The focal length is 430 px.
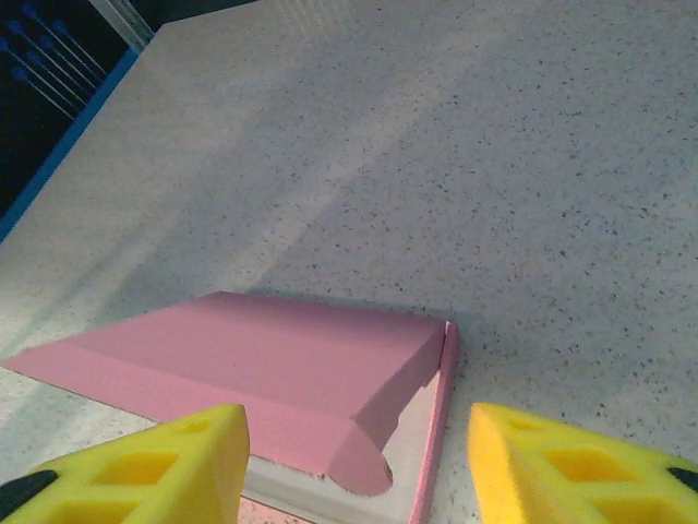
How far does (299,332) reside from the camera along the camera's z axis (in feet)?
0.808

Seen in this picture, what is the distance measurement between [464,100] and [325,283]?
21.1cm

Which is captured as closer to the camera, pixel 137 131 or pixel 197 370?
pixel 197 370

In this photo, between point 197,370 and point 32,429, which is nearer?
point 197,370

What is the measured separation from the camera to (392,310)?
1.033 feet

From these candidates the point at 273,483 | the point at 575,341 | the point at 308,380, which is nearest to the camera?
the point at 308,380

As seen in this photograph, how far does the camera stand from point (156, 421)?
0.168 m

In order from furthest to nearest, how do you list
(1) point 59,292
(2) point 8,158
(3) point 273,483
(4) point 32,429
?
(2) point 8,158 > (1) point 59,292 > (4) point 32,429 > (3) point 273,483

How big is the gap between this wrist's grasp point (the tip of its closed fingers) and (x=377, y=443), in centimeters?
8.4

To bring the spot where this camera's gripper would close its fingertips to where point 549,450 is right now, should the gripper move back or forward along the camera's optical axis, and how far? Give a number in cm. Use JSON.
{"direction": "back", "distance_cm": 2.4}

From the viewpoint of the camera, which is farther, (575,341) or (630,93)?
(630,93)

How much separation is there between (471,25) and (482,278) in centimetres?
29.4

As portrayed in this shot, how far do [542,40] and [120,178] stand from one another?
521 mm

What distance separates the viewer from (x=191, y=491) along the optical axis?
0.208ft

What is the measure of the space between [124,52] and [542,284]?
87.6 centimetres

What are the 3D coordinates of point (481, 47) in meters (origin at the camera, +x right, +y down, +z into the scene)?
(0.129, -0.215, 0.417)

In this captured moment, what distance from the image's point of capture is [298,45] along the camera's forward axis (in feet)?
1.810

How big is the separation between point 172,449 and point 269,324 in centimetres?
19.2

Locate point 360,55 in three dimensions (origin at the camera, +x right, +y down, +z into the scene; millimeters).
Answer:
(11, -243, 488)

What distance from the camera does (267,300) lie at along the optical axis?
1.105ft

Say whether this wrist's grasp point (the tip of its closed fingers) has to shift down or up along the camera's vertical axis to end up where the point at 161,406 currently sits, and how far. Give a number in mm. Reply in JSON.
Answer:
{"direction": "down", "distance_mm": 23}

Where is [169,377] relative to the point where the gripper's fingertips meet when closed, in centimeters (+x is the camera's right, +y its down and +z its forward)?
(-8.5, 1.6, 10.2)

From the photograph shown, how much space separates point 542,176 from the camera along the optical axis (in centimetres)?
32.1

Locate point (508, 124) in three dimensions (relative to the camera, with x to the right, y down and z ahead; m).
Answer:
(0.133, -0.119, 0.357)

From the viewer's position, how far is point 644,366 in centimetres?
23.7

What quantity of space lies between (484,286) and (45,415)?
0.416m

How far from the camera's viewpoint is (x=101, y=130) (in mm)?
657
